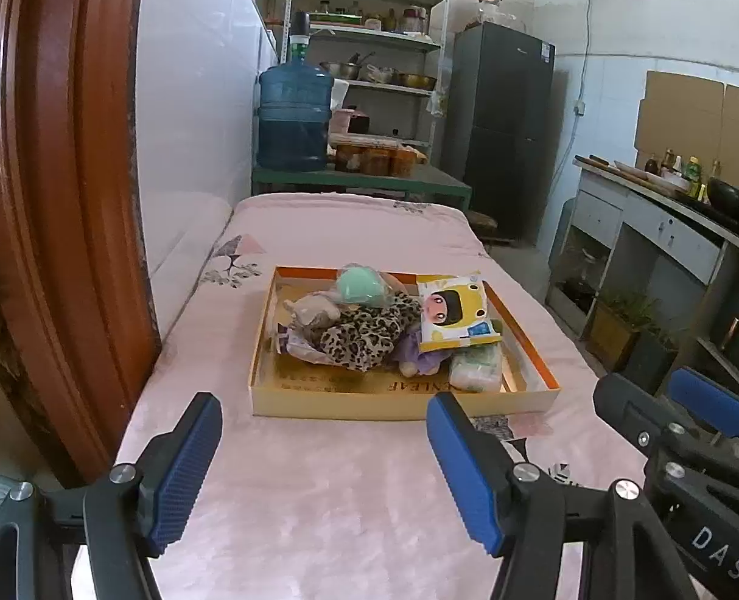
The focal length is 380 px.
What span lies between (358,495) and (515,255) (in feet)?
7.829

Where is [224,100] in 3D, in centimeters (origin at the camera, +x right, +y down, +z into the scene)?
(-28.0, -40.2, 62.9)

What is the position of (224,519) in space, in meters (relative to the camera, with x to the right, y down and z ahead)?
(-0.094, 0.150, 0.208)

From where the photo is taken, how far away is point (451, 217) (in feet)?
2.925

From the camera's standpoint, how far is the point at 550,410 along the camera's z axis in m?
0.353

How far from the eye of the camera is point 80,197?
21.0cm

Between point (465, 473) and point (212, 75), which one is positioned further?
point (212, 75)

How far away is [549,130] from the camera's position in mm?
2253

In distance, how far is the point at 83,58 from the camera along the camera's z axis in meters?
0.160

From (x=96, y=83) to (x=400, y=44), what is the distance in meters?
2.442

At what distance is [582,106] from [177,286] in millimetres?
2539

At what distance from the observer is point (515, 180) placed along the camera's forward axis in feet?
7.583

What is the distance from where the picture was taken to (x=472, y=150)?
7.050ft

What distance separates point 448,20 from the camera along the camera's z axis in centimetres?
194.4

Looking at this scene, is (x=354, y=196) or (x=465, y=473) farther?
(x=354, y=196)

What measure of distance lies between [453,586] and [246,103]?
112.4 cm

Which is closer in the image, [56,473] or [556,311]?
[56,473]

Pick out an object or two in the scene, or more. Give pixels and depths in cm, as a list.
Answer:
- pale plush toy (312, 310): 35.8 cm
- yellow wipes pack (455, 310): 38.3 cm
- pink bed cover (330, 544): 20.8 cm
- flat tray (391, 404): 30.8 cm
- leopard-print cloth (367, 331): 34.3 cm
- mint green ball (361, 286): 38.5 cm
